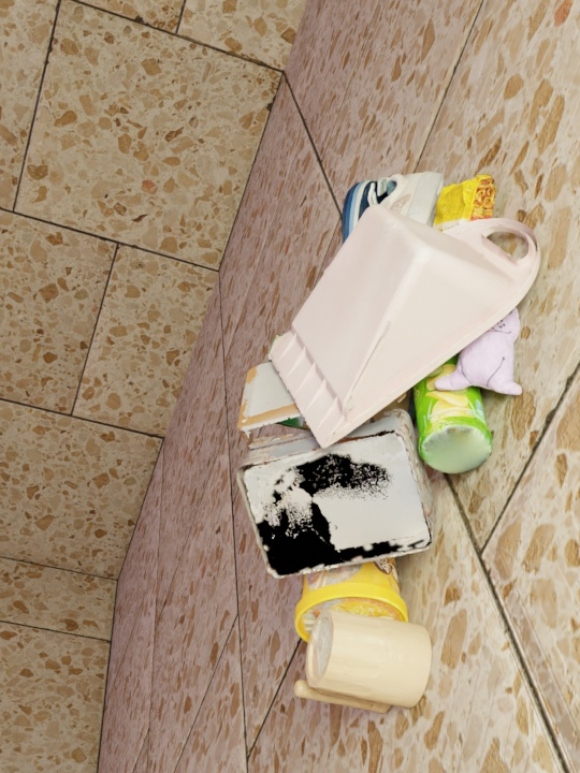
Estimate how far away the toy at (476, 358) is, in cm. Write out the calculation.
Edges: (433, 385), (520, 385)
Physical size ≈ 8.4 cm
Size in the image = 520 - 433 = 87 px
Focal length ≈ 990 px
Distance from the camera = focal length * physical size / size in the image = 990 * 8.4 / 87 = 95.6 cm
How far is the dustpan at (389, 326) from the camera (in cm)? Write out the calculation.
Edges: (296, 404), (529, 228)
Physical size ≈ 29.5 cm
Size in the image = sqrt((529 - 296)^2 + (404 - 228)^2) = 292 px
Distance from the camera = focal length * physical size / size in the image = 990 * 29.5 / 292 = 100.0 cm
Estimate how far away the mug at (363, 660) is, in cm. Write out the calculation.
Edges: (305, 651), (430, 674)
Physical size ≈ 12.8 cm
Size in the image = sqrt((430 - 305)^2 + (674 - 651)^2) = 127 px
Distance from the camera = focal length * physical size / size in the image = 990 * 12.8 / 127 = 99.8 cm
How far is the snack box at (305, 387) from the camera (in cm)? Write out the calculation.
Edges: (278, 336), (345, 435)
Physical size ≈ 15.2 cm
Size in the image = sqrt((345 - 278)^2 + (435 - 336)^2) = 120 px
Distance from the camera = focal length * physical size / size in the image = 990 * 15.2 / 120 = 125.4 cm
